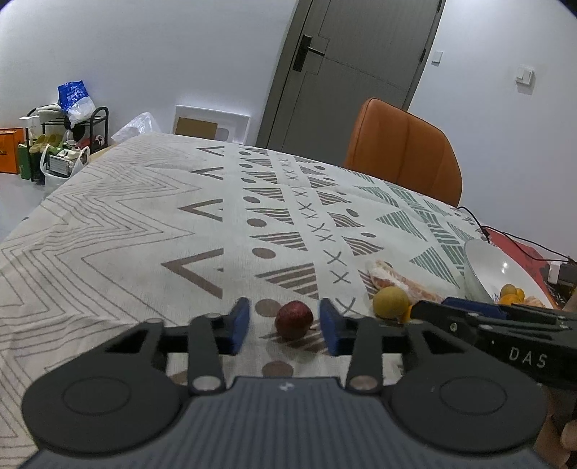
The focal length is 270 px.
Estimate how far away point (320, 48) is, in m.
1.27
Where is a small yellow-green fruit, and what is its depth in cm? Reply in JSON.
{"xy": [391, 303], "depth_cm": 19.2}
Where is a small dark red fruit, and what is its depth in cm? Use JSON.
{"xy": [293, 321], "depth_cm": 15.4}
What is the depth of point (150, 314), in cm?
14.2
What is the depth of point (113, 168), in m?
0.26
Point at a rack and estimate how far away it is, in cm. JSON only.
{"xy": [97, 118], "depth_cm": 121.7}
